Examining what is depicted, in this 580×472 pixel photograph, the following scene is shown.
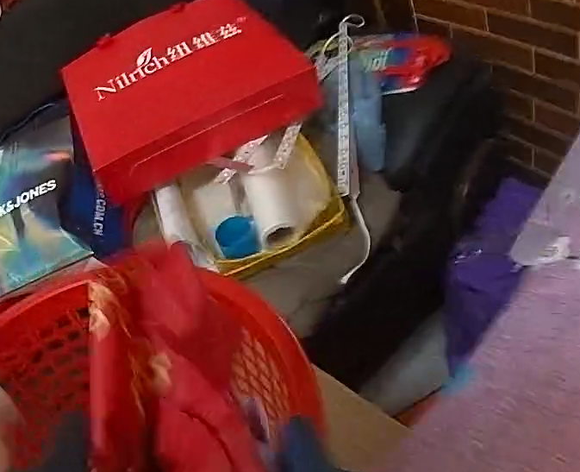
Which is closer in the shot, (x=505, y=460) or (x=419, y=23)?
(x=505, y=460)

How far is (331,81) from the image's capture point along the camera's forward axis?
0.912 m

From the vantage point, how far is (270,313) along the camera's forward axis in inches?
8.79

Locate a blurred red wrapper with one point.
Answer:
(194, 453)

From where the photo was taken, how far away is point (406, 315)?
2.791ft

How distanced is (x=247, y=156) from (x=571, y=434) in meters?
0.633

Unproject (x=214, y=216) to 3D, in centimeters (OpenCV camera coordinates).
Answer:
(-10.6, -2.8, 74.0)

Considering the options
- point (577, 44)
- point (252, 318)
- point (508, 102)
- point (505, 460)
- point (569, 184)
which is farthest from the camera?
point (508, 102)

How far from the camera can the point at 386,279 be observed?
759 mm

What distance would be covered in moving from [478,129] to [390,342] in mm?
425

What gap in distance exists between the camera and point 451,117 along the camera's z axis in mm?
867

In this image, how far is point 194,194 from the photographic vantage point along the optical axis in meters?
0.769

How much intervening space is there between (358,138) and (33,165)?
52.9 centimetres

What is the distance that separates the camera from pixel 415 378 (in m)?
0.902

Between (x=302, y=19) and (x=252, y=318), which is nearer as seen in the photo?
(x=252, y=318)

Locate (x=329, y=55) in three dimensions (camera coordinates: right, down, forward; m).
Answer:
(0.087, -0.349, 0.992)

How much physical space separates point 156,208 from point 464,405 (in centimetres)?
63.2

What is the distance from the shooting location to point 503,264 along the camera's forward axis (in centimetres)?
86.9
